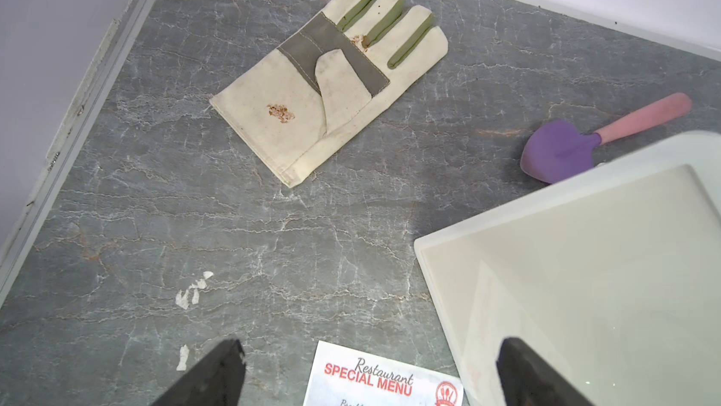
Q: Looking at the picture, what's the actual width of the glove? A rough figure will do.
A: About 13 cm.
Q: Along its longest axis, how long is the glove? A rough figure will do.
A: About 25 cm.
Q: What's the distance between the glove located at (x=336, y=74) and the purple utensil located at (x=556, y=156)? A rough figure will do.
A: About 26 cm.
